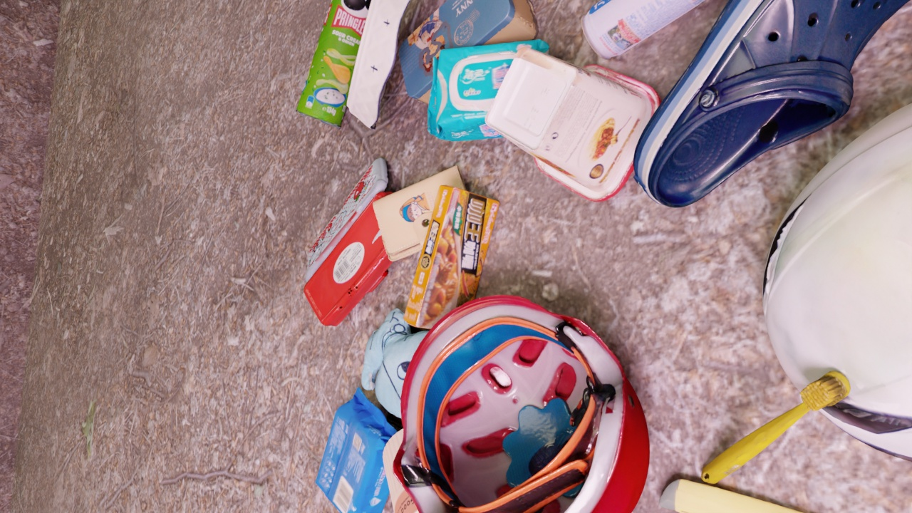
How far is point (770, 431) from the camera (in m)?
0.432
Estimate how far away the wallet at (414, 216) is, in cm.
76.7
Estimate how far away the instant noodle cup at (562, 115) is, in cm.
59.9
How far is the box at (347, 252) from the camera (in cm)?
87.4
